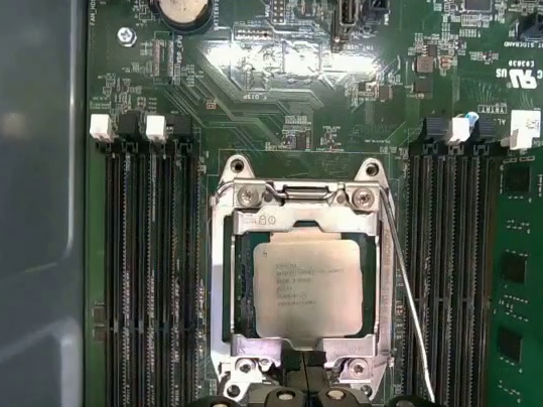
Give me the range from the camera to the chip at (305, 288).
0.159m.
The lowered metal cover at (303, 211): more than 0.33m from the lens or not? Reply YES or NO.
NO.
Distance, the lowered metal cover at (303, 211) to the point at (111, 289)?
0.085m.
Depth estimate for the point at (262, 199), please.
0.161m.
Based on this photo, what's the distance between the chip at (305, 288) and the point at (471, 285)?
0.070m.
